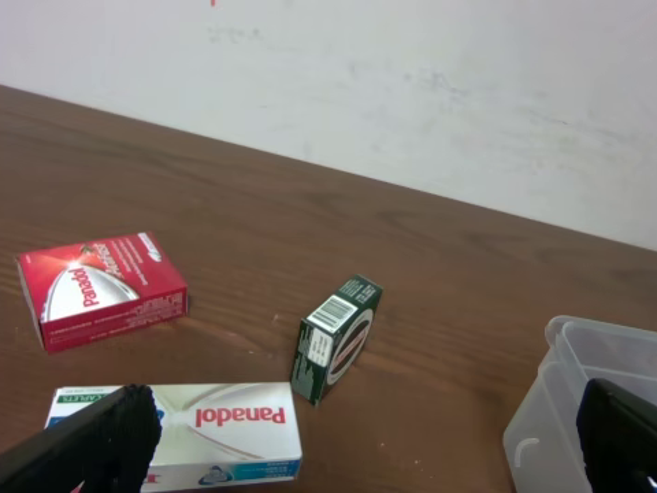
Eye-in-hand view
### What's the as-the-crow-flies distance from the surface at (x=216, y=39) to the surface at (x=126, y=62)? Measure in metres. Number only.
0.123

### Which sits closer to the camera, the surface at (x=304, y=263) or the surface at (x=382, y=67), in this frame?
surface at (x=304, y=263)

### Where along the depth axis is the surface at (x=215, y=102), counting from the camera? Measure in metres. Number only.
0.581

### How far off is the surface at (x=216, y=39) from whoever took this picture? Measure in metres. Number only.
0.541

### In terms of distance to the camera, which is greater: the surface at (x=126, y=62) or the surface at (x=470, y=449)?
surface at (x=126, y=62)

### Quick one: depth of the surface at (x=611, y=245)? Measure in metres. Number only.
0.604

